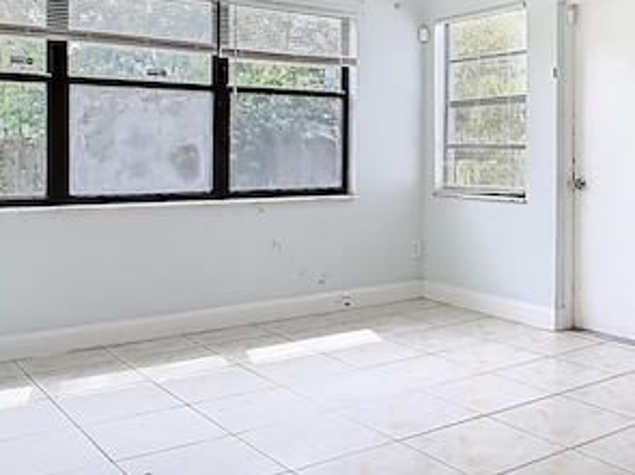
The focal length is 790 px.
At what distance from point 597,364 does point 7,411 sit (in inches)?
113

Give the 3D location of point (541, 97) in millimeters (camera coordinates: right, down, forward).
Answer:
(1450, -903, 4900)

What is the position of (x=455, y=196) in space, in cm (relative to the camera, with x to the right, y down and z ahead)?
(101, -30, 567)

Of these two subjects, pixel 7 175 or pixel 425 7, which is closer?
pixel 7 175

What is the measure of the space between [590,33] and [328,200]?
2.11 metres

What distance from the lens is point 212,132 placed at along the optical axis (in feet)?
16.8

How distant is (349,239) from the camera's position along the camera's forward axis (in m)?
5.69

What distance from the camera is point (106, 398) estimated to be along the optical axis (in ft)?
12.8

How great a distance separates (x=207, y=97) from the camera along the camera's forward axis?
5077 millimetres

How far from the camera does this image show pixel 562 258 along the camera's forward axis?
4910 mm

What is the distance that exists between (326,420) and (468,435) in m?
0.62

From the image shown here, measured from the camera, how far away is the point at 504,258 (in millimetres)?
5278

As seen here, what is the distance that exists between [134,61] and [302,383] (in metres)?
2.18

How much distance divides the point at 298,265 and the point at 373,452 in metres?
2.48

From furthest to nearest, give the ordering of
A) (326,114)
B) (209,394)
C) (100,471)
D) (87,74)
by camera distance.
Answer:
(326,114)
(87,74)
(209,394)
(100,471)

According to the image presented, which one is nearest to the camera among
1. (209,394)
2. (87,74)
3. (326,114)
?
(209,394)

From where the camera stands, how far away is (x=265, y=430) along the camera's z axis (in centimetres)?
340

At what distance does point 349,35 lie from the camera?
5547mm

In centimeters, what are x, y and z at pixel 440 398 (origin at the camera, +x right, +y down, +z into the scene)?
(58, 74, 372)

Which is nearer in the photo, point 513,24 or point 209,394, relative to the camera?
point 209,394

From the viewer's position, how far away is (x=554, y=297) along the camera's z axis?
16.1ft

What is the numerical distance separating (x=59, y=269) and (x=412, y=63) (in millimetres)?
2825

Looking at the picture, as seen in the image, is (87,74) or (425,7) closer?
(87,74)
